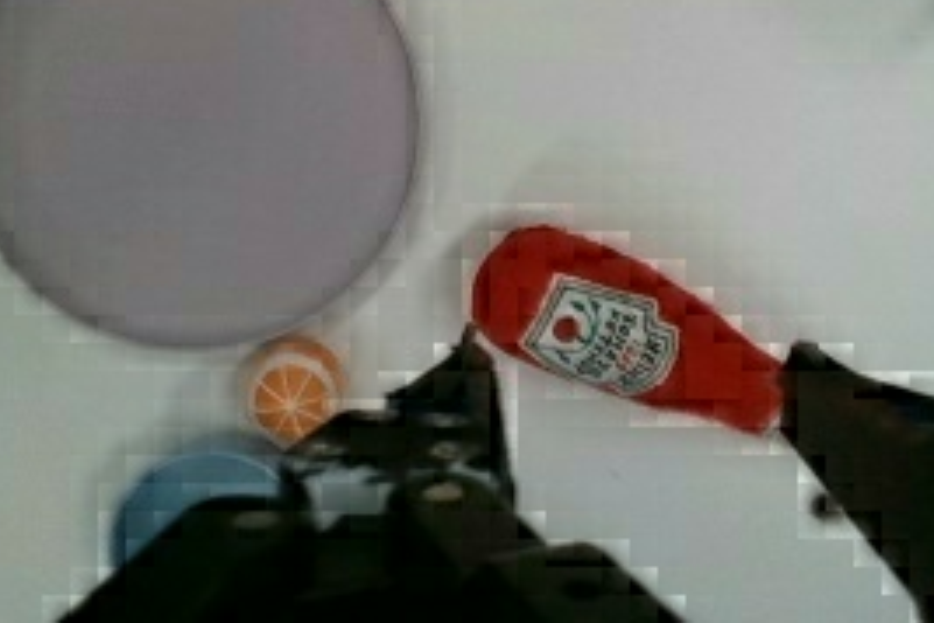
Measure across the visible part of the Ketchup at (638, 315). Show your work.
True size ≈ 6.4 cm
Opposite edges: (609, 390), (657, 270)
Size in the image = √((657 - 609)² + (390 - 270)²) = 129 px
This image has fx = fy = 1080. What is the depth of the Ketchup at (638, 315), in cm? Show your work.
Depth = focal length × true size / size in the image = 1080 × 6.4 / 129 = 53.6 cm
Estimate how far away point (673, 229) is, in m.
0.571
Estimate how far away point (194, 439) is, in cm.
57.2
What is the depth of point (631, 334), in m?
0.528
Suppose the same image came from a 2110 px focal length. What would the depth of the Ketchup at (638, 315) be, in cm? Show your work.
Depth = focal length × true size / size in the image = 2110 × 6.4 / 129 = 104.7 cm
